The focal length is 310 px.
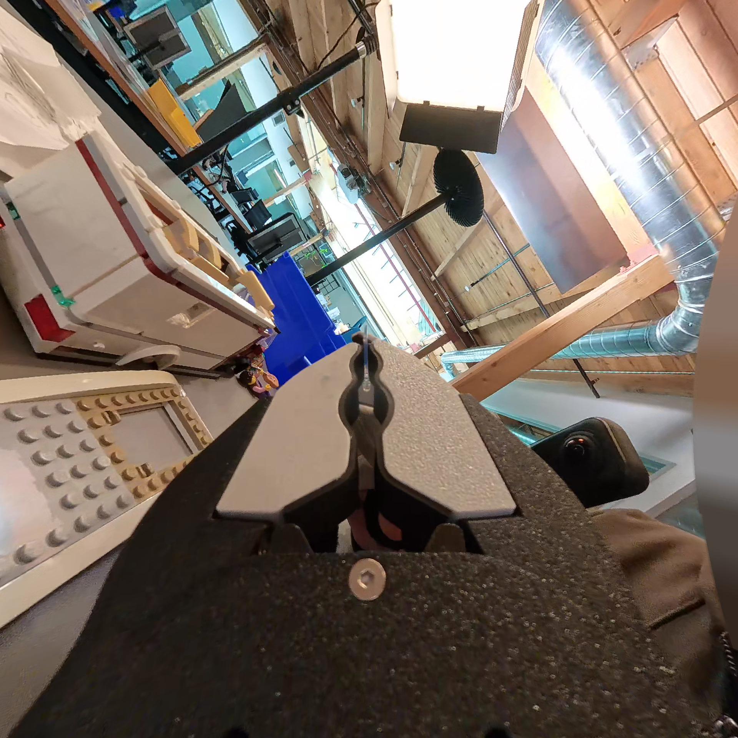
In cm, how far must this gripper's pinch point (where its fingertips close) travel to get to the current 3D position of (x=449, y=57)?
76.5

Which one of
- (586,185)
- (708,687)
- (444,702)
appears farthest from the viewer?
(586,185)

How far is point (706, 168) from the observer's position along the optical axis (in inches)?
68.66

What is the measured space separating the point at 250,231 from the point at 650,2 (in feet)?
9.183

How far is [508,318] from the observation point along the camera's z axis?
4.694 meters

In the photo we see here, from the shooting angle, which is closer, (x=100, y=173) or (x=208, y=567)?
(x=208, y=567)

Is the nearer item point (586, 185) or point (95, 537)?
point (95, 537)

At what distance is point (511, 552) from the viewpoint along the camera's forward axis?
0.057 m

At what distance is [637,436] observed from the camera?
8.524ft

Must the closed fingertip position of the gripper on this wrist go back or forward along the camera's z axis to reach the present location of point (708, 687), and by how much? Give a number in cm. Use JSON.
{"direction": "forward", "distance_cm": 3.2}

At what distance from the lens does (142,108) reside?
145.5cm

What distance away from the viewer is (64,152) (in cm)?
12.2

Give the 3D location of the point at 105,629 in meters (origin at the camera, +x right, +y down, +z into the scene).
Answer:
(-0.040, 0.040, 0.047)

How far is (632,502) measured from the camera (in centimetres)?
212.9

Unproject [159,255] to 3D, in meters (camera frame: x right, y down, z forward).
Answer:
(-0.079, -0.043, 0.116)

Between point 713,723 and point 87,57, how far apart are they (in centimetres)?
234.7

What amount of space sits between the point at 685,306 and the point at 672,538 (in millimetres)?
2041

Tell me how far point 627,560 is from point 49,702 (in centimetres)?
35.8

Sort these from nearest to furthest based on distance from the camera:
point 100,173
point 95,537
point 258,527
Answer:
point 258,527 → point 95,537 → point 100,173

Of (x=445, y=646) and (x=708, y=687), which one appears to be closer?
(x=445, y=646)

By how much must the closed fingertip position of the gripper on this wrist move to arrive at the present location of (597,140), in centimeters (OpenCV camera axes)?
(118.9, -117.6, 146.6)

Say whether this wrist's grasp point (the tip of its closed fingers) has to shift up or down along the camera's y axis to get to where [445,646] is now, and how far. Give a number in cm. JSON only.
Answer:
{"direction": "down", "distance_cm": 4.8}

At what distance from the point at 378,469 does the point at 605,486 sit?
16.2cm

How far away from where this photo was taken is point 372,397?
0.193 meters

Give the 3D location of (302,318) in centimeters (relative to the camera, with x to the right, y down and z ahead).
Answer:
(-9.2, -6.9, 42.6)

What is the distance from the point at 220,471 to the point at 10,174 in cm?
21.6

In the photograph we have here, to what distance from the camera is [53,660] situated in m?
0.079
